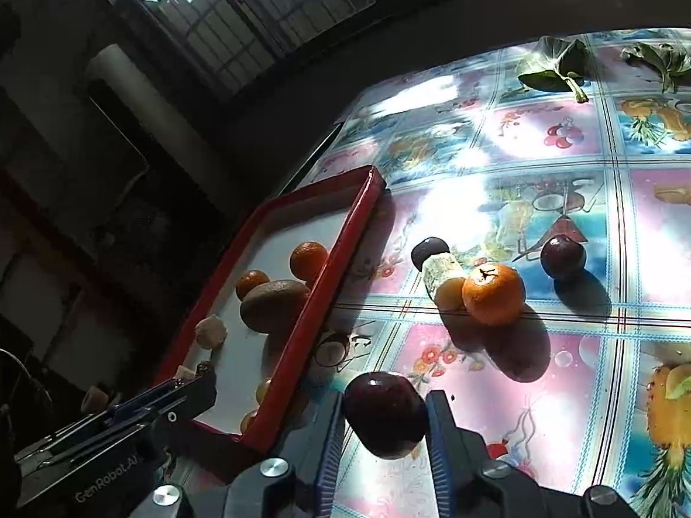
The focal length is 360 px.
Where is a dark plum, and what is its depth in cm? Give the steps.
Position in the image: (385, 415)
Edge pixels: (355, 434), (417, 391)
Size in the image = √((417 - 355)² + (434 - 391)²) = 75 px
Physical size ≈ 2.5 cm
Depth = focal length · physical size / size in the image = 360 · 2.5 / 75 = 12.0 cm
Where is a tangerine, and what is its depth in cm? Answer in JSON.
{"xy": [493, 293], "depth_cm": 18.1}
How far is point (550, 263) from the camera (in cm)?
18.7
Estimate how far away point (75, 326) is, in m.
1.418
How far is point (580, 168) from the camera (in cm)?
23.7
